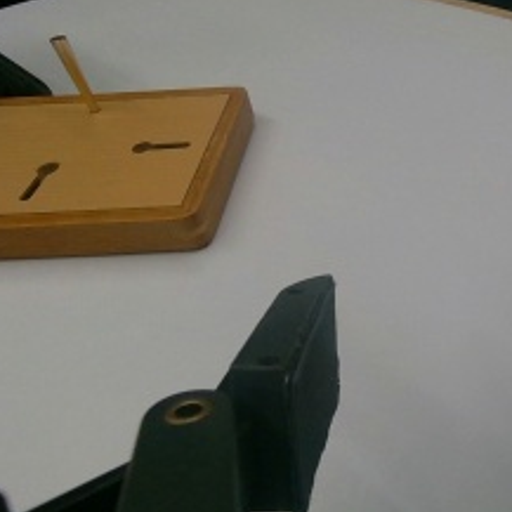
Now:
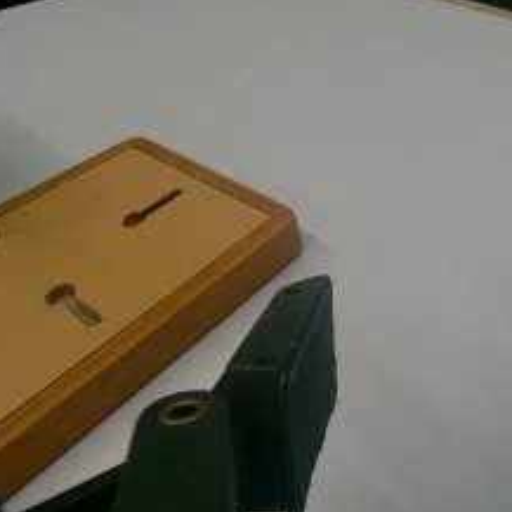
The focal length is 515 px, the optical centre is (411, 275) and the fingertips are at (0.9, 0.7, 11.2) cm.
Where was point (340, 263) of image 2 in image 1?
[337, 253]
